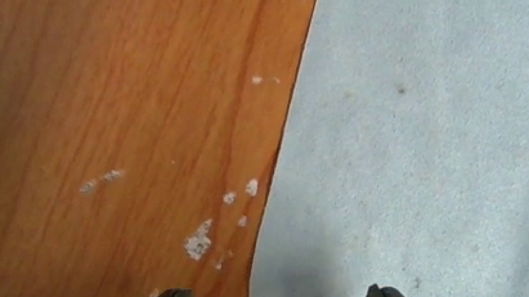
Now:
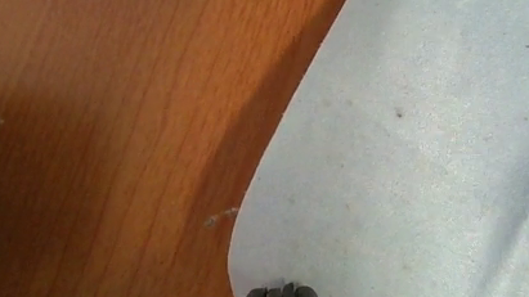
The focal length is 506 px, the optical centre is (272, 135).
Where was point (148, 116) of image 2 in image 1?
[12, 68]
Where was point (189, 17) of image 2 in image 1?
out of view
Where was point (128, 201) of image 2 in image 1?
out of view
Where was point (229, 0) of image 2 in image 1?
out of view
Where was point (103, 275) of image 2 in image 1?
out of view
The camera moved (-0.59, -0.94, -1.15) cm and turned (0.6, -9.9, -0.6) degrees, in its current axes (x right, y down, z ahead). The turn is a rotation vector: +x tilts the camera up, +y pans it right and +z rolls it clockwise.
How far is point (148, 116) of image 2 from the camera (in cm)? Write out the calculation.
In image 1: (12, 68)
Lens distortion: small
Without the rotation = (12, 68) rotated by (-0.6, 9.9, 0.6) degrees = (115, 76)
Parallax in y = 76 - 116 = -40 px
Pixels from centre = 76 - 135 = -59 px
Depth = (focal length * move down - pixels from centre * move ahead) / parallax = (506 * (-0.94) - (-59) * (-1.15)) / (-40) = (-475.64 - 67.85) / (-40) = -543.49 / (-40) = 13.6 cm
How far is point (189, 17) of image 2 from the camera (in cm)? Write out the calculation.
In image 1: out of view, so can't triangulate
Estimated depth: about 13.6 cm
